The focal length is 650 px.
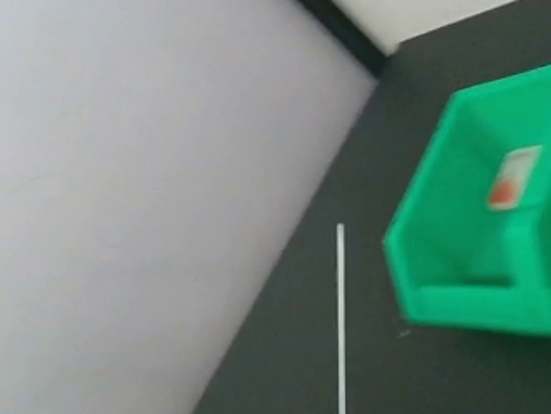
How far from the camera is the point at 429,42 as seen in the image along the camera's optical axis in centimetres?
80.6

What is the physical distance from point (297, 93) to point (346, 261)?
0.981 feet

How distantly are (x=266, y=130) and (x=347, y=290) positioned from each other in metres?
0.30

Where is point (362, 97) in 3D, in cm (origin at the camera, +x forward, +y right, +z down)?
(92.9, 12.4, -15.2)

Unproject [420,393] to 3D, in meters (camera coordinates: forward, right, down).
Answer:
(0.464, 0.108, 0.138)

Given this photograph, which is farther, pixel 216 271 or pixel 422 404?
pixel 216 271

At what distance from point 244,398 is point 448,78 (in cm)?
40.5

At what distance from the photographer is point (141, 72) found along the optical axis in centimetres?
77.5

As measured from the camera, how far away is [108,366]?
0.74m

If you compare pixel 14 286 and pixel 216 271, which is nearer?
pixel 14 286

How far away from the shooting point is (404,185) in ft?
2.15

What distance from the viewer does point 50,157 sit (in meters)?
0.72

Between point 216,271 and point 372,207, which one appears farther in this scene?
point 216,271

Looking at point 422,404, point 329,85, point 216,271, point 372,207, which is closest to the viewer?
point 422,404

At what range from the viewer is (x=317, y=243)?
72.2cm

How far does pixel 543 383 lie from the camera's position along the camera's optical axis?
38.8 cm

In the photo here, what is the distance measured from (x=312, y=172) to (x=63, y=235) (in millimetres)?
329

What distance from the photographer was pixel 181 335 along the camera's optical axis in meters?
0.79

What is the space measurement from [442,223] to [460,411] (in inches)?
5.64

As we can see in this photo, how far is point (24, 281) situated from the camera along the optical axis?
706mm

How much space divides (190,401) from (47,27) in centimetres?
45.1

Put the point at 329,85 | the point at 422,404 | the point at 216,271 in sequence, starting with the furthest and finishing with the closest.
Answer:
the point at 329,85, the point at 216,271, the point at 422,404

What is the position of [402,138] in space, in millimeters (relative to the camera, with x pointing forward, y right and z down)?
(716, 140, -74)
